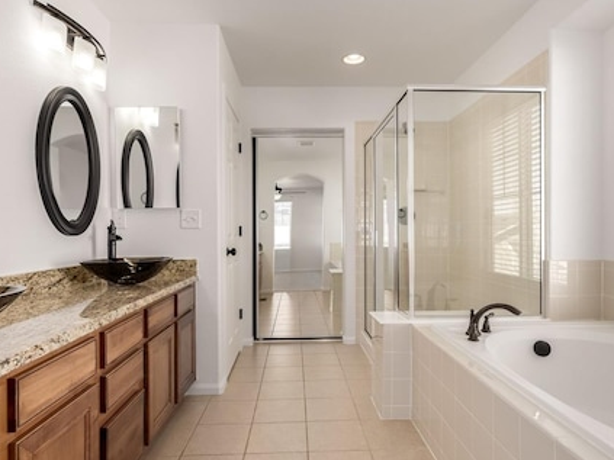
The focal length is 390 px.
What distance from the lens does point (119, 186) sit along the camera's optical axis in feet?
8.35

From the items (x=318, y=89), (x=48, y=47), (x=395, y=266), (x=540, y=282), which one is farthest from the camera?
(x=318, y=89)

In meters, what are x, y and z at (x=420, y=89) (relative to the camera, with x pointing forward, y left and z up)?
(2.41, -0.71, 0.88)

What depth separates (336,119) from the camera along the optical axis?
371 centimetres

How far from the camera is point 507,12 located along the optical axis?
94.1 inches

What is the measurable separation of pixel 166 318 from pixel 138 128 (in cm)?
129

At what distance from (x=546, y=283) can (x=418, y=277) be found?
0.73 meters

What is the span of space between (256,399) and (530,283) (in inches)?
74.1

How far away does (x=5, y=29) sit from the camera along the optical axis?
5.48ft

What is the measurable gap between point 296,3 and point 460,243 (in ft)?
6.23

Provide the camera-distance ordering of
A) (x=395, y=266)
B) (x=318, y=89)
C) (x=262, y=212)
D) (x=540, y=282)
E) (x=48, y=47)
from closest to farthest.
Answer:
(x=48, y=47), (x=540, y=282), (x=395, y=266), (x=318, y=89), (x=262, y=212)

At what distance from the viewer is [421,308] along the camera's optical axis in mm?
2388

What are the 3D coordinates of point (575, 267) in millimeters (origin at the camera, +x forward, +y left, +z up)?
(2171, -1540, -218)

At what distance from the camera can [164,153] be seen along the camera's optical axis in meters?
2.58

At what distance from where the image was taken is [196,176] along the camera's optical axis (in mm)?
2596

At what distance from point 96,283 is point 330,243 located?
4058 millimetres

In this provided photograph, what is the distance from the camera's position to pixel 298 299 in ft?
19.1

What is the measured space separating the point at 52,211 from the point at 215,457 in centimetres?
144

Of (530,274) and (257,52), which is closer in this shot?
(530,274)

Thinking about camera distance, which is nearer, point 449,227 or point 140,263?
point 140,263

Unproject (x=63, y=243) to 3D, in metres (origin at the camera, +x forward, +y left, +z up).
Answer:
(2.06, 1.28, -0.07)

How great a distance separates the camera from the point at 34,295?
68.8 inches

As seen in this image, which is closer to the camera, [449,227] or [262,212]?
[449,227]
